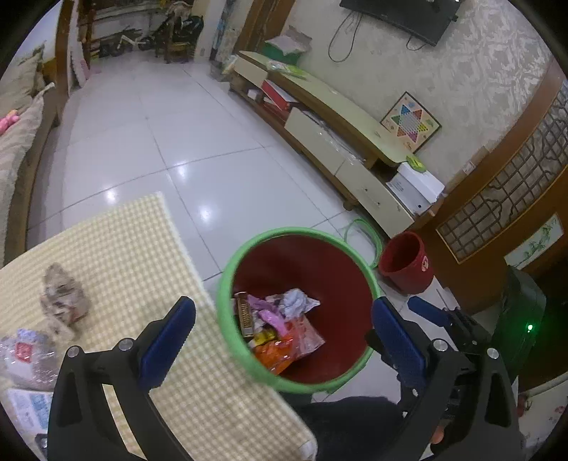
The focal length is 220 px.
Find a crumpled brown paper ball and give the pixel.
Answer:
(63, 298)

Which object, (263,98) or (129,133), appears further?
(263,98)

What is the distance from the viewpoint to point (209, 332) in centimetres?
24.0

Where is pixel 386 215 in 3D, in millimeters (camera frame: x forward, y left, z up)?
(1003, -513, 118)

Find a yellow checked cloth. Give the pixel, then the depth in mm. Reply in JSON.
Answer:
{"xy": [135, 255], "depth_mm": 252}

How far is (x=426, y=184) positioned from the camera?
863 mm

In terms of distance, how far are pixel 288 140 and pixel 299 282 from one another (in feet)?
3.71

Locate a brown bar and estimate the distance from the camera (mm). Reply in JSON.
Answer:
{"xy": [246, 314], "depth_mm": 359}

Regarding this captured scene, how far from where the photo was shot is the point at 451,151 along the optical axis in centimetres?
89.3

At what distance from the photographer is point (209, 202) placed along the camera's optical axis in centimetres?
89.0

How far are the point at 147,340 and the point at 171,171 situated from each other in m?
1.04

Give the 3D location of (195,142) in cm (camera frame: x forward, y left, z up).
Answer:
(107.2, 49.3, 54.4)

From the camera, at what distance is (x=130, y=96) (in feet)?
3.84

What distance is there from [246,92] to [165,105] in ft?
2.07

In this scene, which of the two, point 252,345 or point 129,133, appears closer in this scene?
point 252,345

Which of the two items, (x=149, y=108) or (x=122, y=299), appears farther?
(x=149, y=108)

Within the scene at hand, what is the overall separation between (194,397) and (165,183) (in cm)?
91.3

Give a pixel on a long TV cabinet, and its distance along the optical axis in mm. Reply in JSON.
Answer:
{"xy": [338, 142], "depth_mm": 1049}

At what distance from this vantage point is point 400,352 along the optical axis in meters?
0.07

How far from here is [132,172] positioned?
2.725 ft

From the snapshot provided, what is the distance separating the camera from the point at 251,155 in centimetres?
115.2
